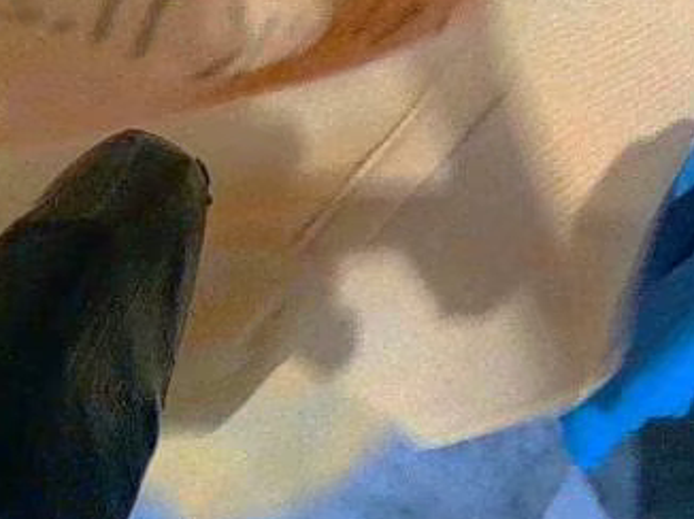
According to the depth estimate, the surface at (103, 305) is 7.3 centimeters from the camera.
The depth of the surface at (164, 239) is 9.0 centimeters.
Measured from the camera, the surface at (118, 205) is 8.3 centimeters away.
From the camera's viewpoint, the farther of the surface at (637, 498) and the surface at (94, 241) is the surface at (637, 498).
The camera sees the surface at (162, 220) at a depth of 8.9 centimeters.
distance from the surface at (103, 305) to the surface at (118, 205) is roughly 1.3 centimeters
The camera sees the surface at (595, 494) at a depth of 91.8 centimeters.
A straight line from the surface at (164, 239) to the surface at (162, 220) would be 0.2 centimeters long.
